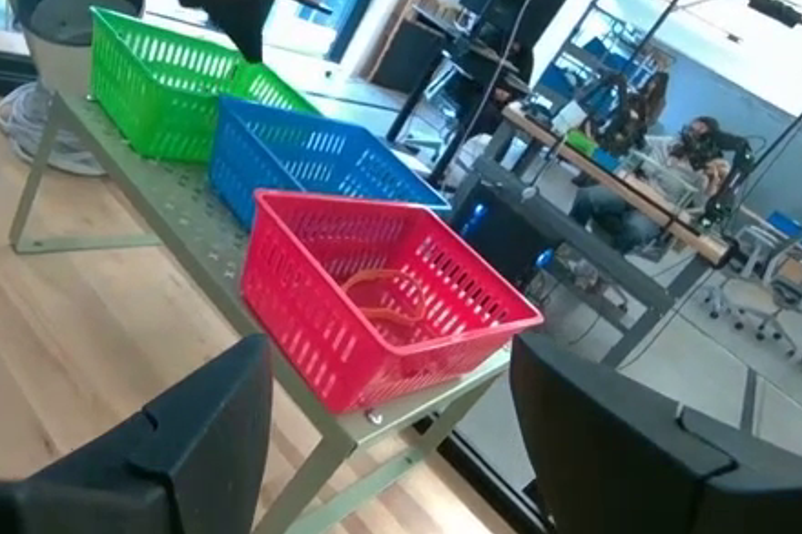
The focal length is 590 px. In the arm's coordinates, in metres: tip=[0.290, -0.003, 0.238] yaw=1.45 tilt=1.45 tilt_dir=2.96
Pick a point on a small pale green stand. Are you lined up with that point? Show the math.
Small pale green stand: pixel (192, 223)
Spot straight below the gripper: below the picture
Error right in the picture ≈ -0.058 m
Error up in the picture ≈ 0.234 m
Picture right, in the arm's axes = (cos(yaw), sin(yaw)) = (cos(1.45), sin(1.45)) = (0.121, 0.993)
Picture up, in the arm's axes = (-sin(yaw), cos(yaw)) = (-0.993, 0.121)
Move = error right * picture right + error up * picture up = -0.058 * (0.121, 0.993) + 0.234 * (-0.993, 0.121) = (-0.239, -0.029) m
Target = tip + move = (0.290, -0.003) + (-0.239, -0.029) = (0.051, -0.032) m
Length of the move = sqrt((-0.239)^2 + (-0.029)^2) = 0.241 m
Lined up (within 0.02 m)? 0.241 >= 0.02, so no
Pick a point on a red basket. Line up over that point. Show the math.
Red basket: pixel (325, 237)
Spot straight below the gripper: below the picture
Error right in the picture ≈ 0.015 m
Error up in the picture ≈ 0.215 m
Picture right, in the arm's axes = (cos(yaw), sin(yaw)) = (cos(1.45), sin(1.45)) = (0.121, 0.993)
Picture up, in the arm's axes = (-sin(yaw), cos(yaw)) = (-0.993, 0.121)
Move = error right * picture right + error up * picture up = 0.015 * (0.121, 0.993) + 0.215 * (-0.993, 0.121) = (-0.212, 0.041) m
Target = tip + move = (0.290, -0.003) + (-0.212, 0.041) = (0.078, 0.038) m
Length of the move = sqrt((-0.212)^2 + 0.041^2) = 0.216 m
Lined up before the move (within 0.02 m)? 0.216 >= 0.02, so no
